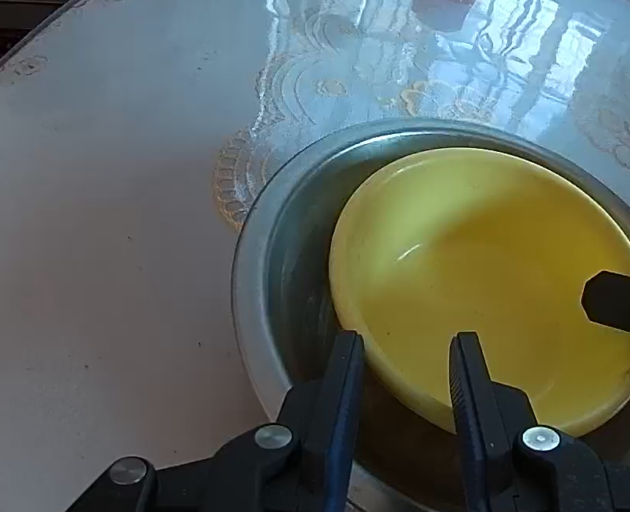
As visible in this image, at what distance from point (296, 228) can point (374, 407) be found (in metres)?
0.06

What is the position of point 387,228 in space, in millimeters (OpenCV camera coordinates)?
(25, -10, 169)

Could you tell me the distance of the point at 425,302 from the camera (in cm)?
17.4

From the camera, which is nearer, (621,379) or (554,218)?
(621,379)

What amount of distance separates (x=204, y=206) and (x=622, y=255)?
0.607ft

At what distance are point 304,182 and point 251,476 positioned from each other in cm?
11.3

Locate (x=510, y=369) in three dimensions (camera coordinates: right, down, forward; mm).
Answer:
(72, 44, 166)

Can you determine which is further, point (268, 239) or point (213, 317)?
point (213, 317)

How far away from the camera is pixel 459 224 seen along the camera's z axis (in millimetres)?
184

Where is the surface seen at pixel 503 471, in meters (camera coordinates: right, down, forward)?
(0.030, 0.037, 0.071)

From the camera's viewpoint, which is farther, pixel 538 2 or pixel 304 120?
pixel 538 2

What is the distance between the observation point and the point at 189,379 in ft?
0.56

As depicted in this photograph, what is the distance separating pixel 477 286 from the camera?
18.1 cm

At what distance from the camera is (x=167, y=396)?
6.56 inches

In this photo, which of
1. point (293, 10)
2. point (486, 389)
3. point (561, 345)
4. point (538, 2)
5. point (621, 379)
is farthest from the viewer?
point (538, 2)

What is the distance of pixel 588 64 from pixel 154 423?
0.49 m

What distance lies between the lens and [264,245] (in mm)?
148

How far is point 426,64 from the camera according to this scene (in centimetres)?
33.7

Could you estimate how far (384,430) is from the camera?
0.13m

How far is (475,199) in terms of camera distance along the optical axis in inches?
7.08

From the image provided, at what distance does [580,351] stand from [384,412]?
8.3 cm

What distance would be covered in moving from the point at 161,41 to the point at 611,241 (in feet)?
1.02

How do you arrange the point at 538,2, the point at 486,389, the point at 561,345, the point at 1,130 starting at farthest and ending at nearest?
the point at 538,2 > the point at 1,130 > the point at 561,345 > the point at 486,389
